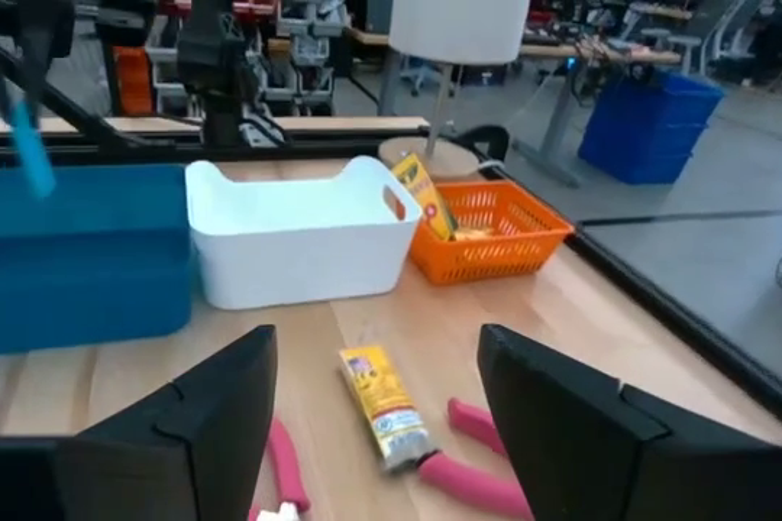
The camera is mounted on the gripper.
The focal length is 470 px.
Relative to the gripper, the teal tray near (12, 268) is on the left.
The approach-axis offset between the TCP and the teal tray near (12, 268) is 11.3 inches.
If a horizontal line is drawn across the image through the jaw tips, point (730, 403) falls below it.
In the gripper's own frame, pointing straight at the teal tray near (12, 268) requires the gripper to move down.
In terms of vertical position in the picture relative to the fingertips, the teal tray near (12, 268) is further up.
